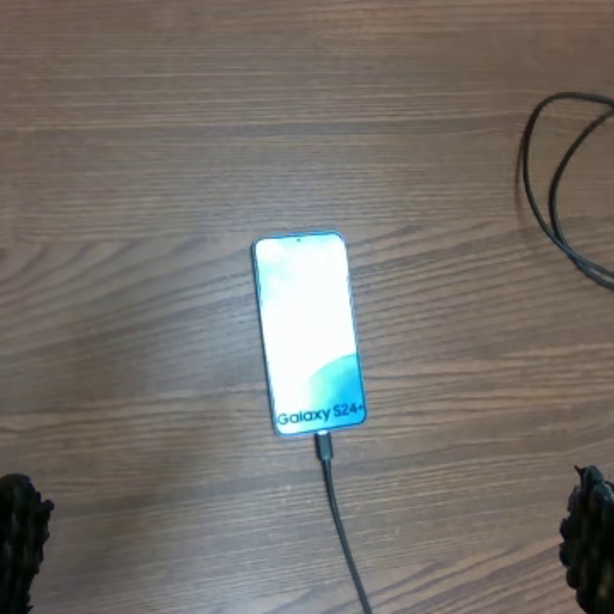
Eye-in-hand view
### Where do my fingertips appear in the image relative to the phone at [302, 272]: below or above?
below

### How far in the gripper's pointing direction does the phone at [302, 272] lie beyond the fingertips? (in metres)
about 0.343 metres

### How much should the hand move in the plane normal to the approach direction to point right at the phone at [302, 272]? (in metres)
left 0.006 metres and down 0.098 metres

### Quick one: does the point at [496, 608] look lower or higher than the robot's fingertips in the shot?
lower

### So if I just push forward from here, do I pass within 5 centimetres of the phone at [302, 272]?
nope

